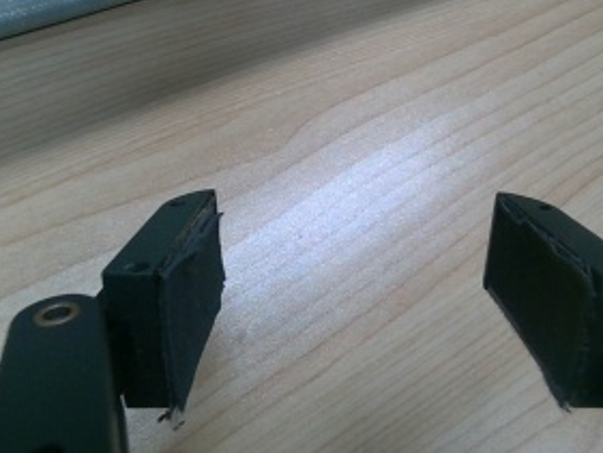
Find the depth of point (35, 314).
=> Roughly 7.2 cm
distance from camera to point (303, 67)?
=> Roughly 17.2 cm
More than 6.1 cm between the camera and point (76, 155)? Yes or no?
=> Yes
